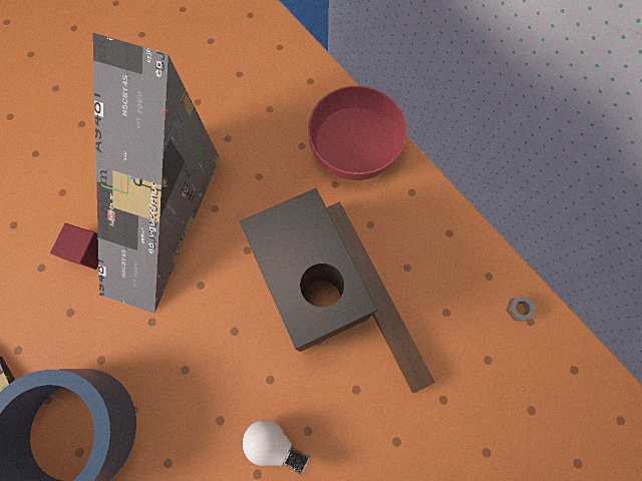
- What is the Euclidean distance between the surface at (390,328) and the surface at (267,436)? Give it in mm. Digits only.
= 131
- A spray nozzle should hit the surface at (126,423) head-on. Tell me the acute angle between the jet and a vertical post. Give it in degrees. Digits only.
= 90
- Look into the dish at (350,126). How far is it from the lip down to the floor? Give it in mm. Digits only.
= 26
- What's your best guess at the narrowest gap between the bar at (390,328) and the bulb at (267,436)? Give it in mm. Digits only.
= 96
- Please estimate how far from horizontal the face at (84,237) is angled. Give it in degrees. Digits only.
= 1
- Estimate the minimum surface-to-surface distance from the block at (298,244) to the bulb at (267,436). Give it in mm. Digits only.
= 58
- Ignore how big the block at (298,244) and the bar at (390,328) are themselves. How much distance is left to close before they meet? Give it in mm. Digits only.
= 4
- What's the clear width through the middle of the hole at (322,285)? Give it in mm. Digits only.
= 32
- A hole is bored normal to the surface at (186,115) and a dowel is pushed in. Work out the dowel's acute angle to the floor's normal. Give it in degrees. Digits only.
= 90
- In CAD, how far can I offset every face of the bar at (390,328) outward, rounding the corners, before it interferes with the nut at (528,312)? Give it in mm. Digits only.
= 88
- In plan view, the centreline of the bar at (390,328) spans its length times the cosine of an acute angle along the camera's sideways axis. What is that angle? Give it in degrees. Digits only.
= 64
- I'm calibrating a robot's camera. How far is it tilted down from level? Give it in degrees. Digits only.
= 75
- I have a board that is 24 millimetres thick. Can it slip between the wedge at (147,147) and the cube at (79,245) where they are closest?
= No
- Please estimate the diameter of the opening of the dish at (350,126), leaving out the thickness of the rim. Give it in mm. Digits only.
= 87
